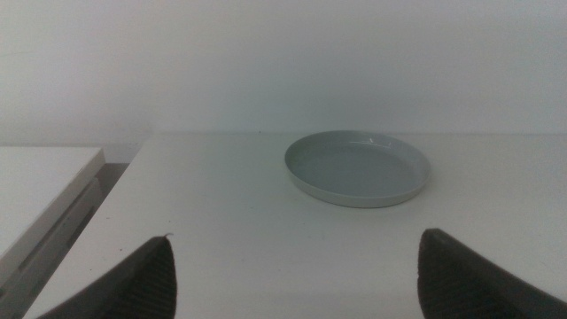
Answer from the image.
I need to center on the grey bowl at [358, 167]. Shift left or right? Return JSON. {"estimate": "right"}
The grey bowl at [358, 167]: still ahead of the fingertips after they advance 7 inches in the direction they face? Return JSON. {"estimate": true}
